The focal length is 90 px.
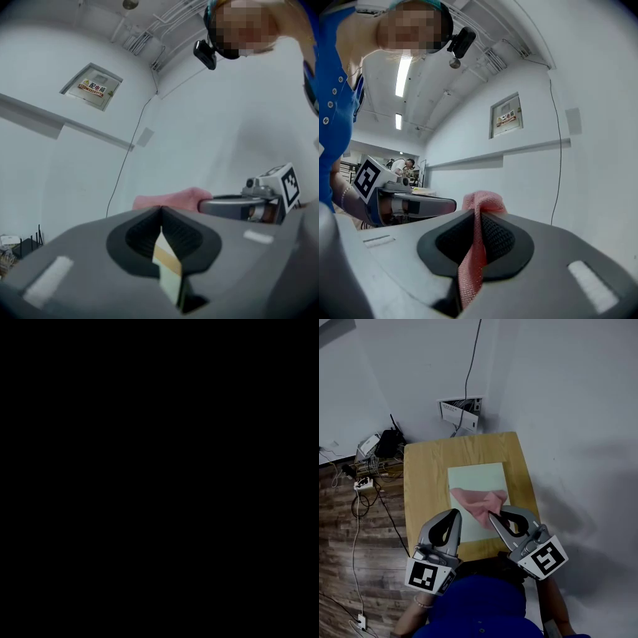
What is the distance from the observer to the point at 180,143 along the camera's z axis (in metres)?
0.614

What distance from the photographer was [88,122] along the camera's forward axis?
2.029 feet

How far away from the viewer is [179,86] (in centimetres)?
83.3

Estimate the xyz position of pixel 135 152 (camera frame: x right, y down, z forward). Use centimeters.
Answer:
(-23.0, -6.9, 88.0)

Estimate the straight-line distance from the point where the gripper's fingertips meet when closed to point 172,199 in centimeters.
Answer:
2.8

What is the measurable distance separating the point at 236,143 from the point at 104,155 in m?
0.904

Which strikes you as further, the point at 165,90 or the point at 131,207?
the point at 165,90

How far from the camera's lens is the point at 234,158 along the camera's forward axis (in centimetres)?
35.5

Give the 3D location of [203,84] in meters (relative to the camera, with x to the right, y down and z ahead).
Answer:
(0.359, -0.609, 0.603)

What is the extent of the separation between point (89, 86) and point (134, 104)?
1.688 feet

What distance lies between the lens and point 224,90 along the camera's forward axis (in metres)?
0.455

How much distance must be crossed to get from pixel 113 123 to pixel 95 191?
1.978 ft

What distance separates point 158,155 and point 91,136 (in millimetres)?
585

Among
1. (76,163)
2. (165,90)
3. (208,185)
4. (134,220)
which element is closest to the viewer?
(134,220)

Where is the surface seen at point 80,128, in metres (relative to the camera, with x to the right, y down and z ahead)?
(-0.647, -0.253, 0.608)

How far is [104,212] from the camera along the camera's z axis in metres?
0.659

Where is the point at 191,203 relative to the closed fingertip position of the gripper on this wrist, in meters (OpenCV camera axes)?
(0.043, 0.016, 0.023)

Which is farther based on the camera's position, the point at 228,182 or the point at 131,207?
the point at 131,207

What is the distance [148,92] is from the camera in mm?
1088

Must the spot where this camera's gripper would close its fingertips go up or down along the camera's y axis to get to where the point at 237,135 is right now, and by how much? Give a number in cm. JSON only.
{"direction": "up", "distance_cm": 16.5}

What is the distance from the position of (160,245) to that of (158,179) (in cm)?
43.3

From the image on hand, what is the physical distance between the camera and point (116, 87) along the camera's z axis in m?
0.832

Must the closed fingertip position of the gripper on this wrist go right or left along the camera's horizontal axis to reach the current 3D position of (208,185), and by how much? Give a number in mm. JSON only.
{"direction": "right", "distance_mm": 225}

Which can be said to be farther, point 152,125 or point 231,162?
point 152,125

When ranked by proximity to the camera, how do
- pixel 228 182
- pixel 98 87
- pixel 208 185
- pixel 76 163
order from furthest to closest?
pixel 98 87, pixel 76 163, pixel 208 185, pixel 228 182

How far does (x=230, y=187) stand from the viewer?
13.13 inches

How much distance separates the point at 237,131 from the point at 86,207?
3.599ft
